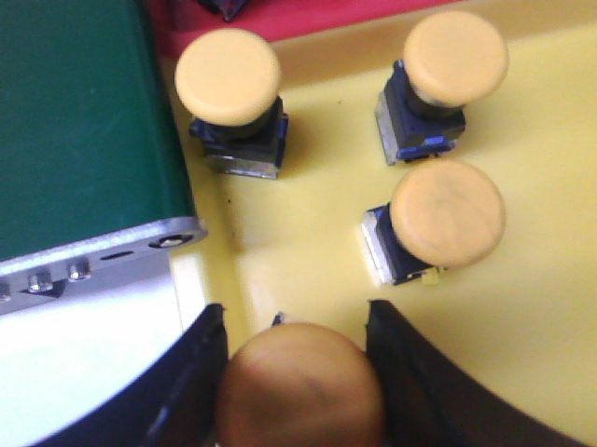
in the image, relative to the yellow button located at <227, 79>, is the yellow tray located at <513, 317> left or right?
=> right
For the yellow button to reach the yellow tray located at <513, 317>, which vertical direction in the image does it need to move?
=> down
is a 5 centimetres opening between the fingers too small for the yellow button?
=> no
